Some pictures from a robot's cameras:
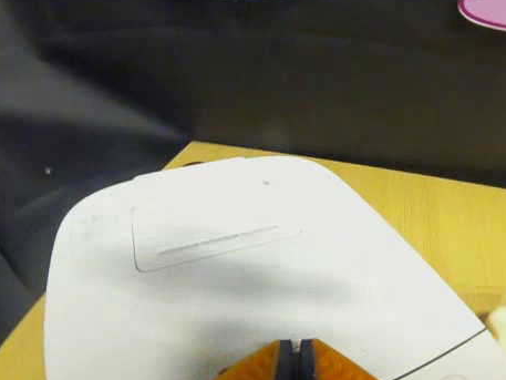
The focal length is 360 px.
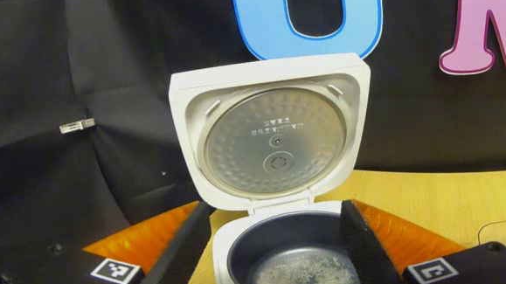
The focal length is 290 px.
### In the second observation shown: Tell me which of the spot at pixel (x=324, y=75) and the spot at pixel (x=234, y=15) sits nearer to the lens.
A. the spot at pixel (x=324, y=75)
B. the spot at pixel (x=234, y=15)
A. the spot at pixel (x=324, y=75)

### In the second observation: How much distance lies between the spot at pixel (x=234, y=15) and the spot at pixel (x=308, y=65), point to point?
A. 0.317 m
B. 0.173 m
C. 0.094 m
A. 0.317 m

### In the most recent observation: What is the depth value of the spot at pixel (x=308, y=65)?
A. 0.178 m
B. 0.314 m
B. 0.314 m

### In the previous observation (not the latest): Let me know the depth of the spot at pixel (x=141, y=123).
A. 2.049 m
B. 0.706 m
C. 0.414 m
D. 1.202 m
B. 0.706 m

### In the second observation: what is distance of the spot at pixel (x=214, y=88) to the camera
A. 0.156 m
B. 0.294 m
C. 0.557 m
B. 0.294 m

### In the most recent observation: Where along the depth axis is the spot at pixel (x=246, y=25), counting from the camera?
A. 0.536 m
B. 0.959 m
A. 0.536 m

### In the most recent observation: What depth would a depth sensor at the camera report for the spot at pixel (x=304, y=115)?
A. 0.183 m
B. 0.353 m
B. 0.353 m

